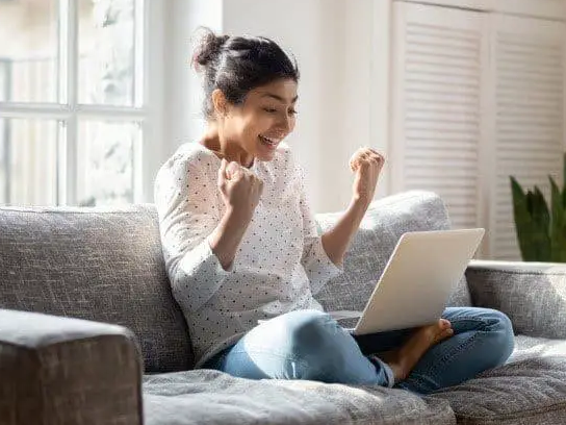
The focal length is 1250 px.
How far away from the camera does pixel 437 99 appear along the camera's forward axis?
432cm

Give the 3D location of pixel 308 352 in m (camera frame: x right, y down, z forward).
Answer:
(0.05, 0.26, 2.35)

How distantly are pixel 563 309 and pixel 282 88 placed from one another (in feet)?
3.15

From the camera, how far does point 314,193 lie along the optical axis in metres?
4.03

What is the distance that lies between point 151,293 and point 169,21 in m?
1.37

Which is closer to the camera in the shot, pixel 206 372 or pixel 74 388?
pixel 74 388

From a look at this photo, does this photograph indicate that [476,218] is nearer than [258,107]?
No

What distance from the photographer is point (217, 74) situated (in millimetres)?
2825

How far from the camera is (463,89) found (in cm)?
442

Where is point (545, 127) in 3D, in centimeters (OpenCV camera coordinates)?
(101, -32, 477)

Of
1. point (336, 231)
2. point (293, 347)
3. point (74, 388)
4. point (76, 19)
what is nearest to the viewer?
point (74, 388)

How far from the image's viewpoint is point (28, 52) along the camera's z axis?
3.49 m

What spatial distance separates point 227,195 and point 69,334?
2.40 feet

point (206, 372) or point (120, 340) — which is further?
point (206, 372)

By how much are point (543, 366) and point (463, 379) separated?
0.18m

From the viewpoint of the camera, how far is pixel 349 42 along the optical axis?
411 centimetres

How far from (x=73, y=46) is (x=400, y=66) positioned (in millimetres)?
1160

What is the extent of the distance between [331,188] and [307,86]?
1.11 ft

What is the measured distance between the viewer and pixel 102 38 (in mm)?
3673

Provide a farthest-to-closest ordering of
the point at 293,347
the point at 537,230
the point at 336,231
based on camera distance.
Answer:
the point at 537,230 > the point at 336,231 > the point at 293,347

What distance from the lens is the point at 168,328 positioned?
267 cm

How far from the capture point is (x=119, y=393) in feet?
6.00

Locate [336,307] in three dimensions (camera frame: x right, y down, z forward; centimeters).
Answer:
(13, 23, 306)
